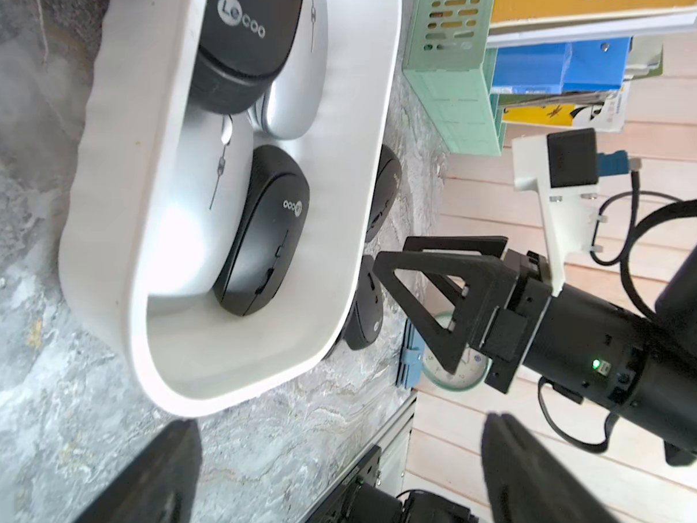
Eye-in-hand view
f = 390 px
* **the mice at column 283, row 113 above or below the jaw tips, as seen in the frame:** above
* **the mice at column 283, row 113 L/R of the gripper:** left
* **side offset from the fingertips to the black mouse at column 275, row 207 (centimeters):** left 4
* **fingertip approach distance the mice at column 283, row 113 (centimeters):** 16
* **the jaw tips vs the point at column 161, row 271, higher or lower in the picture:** lower
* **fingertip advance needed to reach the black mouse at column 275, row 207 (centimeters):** 13
